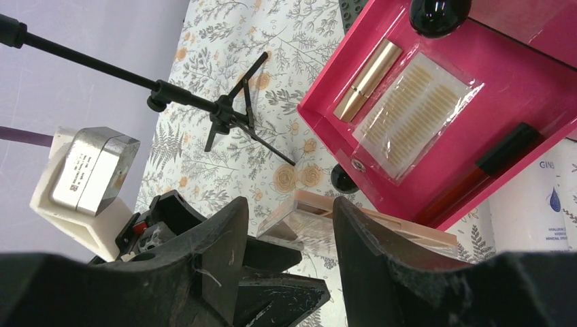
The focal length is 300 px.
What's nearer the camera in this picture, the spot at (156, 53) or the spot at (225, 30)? The spot at (225, 30)
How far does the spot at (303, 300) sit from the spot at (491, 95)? Roughly 19.4 cm
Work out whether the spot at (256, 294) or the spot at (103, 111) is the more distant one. The spot at (103, 111)
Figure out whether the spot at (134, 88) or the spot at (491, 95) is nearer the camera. The spot at (491, 95)
